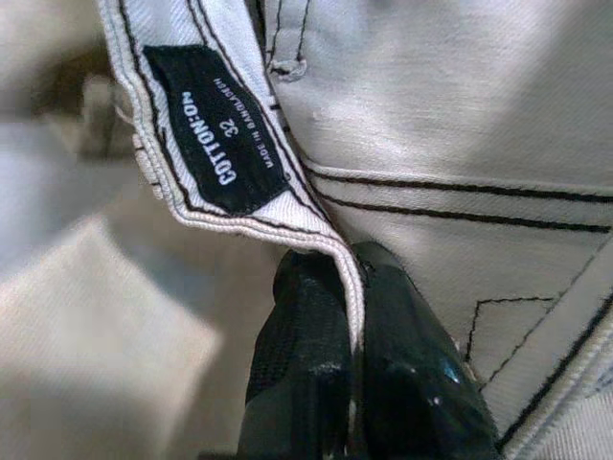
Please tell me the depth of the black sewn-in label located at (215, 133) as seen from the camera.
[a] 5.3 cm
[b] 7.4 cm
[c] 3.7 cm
[b]

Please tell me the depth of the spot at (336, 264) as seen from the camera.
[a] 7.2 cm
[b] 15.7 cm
[a]

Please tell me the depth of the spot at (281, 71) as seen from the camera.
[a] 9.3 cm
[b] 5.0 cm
[a]

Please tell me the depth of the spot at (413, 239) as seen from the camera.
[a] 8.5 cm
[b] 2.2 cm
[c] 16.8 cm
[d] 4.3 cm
[a]

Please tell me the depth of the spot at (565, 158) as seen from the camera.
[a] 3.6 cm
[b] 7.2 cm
[b]

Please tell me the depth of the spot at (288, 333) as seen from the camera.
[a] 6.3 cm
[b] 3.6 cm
[a]

